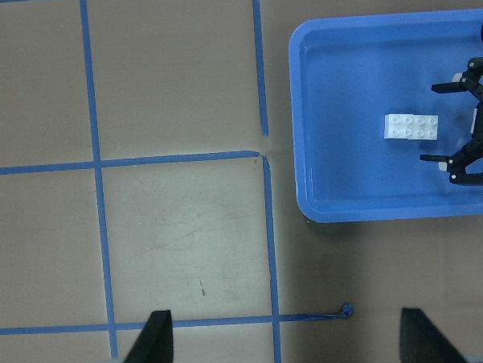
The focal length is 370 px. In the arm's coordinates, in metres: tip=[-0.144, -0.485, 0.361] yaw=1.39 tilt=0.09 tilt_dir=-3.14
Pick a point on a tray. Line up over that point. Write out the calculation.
Tray: pixel (359, 69)
Spot straight below the gripper: (275, 214)
Error right in the picture ≈ 0.120 m
Error up in the picture ≈ 0.198 m
Picture right, in the arm's axes = (cos(yaw), sin(yaw)) = (cos(1.39), sin(1.39)) = (0.180, 0.984)
Picture up, in the arm's axes = (-sin(yaw), cos(yaw)) = (-0.984, 0.180)
Move = error right · picture right + error up · picture up = 0.120 · (0.180, 0.984) + 0.198 · (-0.984, 0.180) = (-0.173, 0.154) m
Goal = tip + move = (-0.144, -0.485) + (-0.173, 0.154) = (-0.317, -0.331) m
Distance to move = √((-0.173)² + 0.154²) = 0.232 m
Lined up before moving (within 0.02 m)? 0.232 ≥ 0.02, so no
